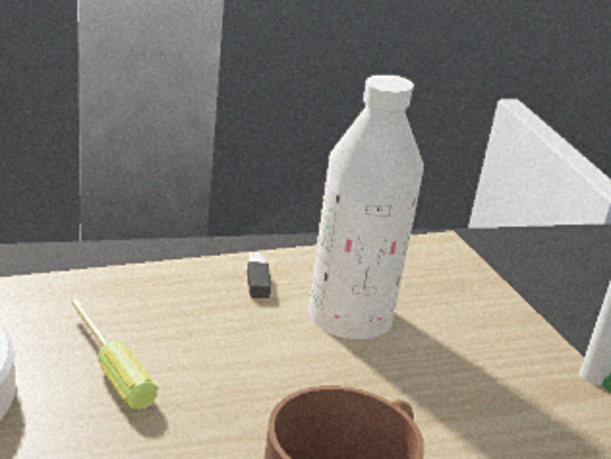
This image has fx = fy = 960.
The scene depth at the plug at pixel (258,277) is 76.0 cm.
The Euclidean distance from the plug at pixel (258,277) to the bottle at pixel (368,215) measures 12.5 cm.
In camera coordinates, the screwdriver at pixel (122,367) has a depth of 62.4 cm.
Comparing the bottle at pixel (368,215) with pixel (482,241), the nearer to the camera is the bottle at pixel (368,215).
When pixel (374,450) and pixel (341,279) are compared by camera distance, the farther is pixel (341,279).
Compared with pixel (557,326), pixel (225,223) is farther from the lens by 193.5 cm.
